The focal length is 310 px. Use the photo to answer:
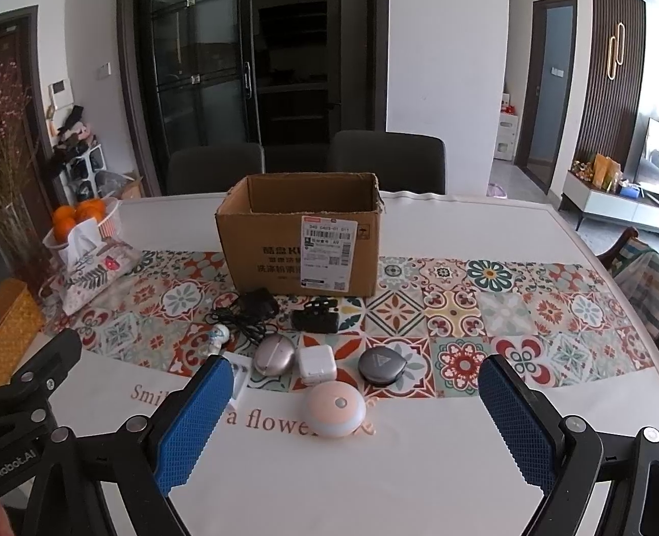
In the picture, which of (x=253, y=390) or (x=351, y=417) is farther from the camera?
(x=253, y=390)

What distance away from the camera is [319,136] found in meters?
3.386

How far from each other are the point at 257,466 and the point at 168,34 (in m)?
2.109

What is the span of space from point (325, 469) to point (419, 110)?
1.569 metres

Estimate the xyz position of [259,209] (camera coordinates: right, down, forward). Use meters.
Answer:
(-0.134, -0.110, 0.579)

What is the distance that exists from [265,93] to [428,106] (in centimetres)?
244.1

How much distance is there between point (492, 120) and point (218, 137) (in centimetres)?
158.6

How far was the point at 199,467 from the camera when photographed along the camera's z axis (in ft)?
0.951

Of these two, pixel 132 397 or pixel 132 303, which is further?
pixel 132 303

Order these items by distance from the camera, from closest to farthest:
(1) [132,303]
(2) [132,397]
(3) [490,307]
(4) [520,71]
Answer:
(2) [132,397] < (3) [490,307] < (1) [132,303] < (4) [520,71]

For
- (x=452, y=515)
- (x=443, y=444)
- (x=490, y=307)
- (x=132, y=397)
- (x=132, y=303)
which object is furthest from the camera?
(x=132, y=303)

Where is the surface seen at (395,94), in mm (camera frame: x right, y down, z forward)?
(313, -863, 1363)

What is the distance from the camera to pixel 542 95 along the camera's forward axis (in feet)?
8.670

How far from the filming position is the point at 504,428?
0.265 feet

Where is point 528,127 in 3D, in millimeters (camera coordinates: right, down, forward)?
(2335, -1702, 2929)

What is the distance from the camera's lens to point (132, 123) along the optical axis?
1559 mm

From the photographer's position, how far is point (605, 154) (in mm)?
1883

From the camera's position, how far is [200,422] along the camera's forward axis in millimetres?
86

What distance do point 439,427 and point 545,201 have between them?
303.2 cm

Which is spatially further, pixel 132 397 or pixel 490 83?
pixel 490 83

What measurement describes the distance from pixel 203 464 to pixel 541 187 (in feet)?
11.763

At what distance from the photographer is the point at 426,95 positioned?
1347 mm

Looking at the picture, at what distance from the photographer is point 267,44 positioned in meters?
2.799
